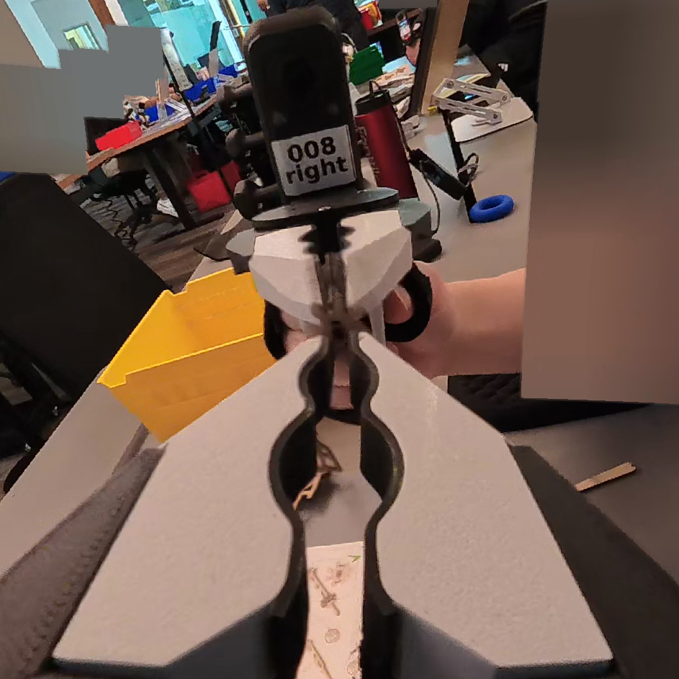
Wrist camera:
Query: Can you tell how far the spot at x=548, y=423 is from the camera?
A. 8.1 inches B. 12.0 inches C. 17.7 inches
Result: C. 17.7 inches
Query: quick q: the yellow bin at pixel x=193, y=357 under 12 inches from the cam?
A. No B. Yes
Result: A. No
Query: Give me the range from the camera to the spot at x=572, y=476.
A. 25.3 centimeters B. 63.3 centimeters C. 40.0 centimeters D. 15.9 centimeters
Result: C. 40.0 centimeters
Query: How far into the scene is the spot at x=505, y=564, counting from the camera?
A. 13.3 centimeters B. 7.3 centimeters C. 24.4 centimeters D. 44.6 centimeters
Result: B. 7.3 centimeters
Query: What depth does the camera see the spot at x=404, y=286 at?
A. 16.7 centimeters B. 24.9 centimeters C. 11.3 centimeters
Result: B. 24.9 centimeters
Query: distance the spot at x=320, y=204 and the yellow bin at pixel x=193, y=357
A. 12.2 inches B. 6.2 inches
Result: A. 12.2 inches
